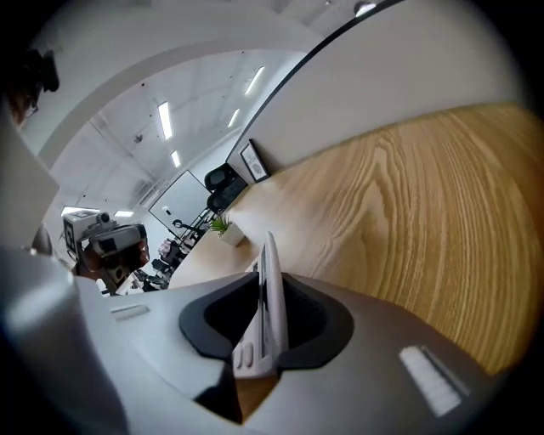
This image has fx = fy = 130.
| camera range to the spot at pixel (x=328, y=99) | 0.260m |
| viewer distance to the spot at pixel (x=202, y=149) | 5.404m |
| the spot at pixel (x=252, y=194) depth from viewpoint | 0.621m |
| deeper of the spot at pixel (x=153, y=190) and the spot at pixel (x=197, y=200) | the spot at pixel (x=153, y=190) |
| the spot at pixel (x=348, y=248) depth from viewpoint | 0.120m |
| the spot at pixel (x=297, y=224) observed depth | 0.210m |
